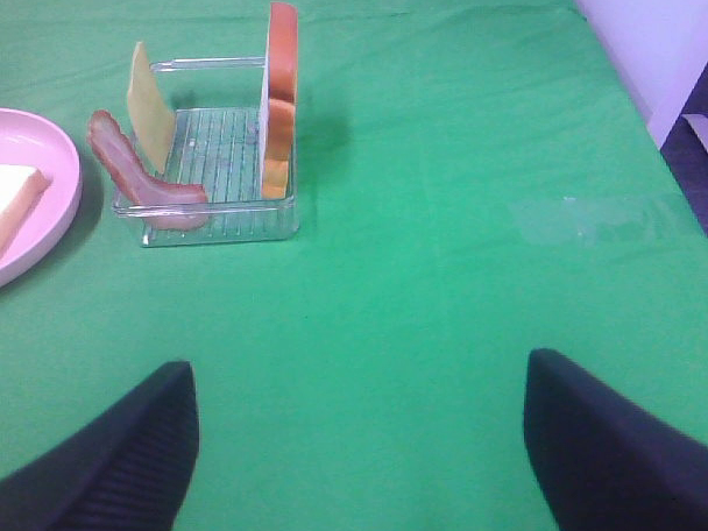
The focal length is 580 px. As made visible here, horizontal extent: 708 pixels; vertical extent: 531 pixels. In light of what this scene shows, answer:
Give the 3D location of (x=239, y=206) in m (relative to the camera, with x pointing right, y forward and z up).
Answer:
(-0.086, 0.437, 0.044)

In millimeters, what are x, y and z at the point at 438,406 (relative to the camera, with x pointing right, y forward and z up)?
(54, 379, -91)

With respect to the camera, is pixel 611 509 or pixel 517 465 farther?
pixel 517 465

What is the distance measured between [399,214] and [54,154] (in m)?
0.302

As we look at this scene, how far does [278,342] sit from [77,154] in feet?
0.774

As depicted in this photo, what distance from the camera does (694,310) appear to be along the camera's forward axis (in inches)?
16.76

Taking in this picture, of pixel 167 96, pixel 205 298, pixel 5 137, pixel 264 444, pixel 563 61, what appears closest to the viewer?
pixel 264 444

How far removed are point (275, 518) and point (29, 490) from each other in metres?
0.288

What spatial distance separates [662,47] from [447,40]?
0.218 meters

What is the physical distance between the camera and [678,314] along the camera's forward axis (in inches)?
16.68

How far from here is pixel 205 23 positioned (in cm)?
66.1

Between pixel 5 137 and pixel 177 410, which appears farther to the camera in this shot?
pixel 5 137

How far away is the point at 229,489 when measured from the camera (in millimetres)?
348

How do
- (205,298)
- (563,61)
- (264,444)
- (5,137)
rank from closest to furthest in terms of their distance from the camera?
(264,444)
(205,298)
(5,137)
(563,61)

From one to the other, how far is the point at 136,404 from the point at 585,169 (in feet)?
1.630

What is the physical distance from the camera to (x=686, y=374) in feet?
1.293

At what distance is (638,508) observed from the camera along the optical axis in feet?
0.263

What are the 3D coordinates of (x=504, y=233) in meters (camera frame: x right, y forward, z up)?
(0.122, 0.470, 0.026)

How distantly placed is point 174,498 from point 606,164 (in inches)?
19.89

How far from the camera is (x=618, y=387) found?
0.388m

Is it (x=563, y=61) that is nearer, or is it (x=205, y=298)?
(x=205, y=298)

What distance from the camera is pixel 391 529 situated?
0.334 metres

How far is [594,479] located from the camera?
9.4cm
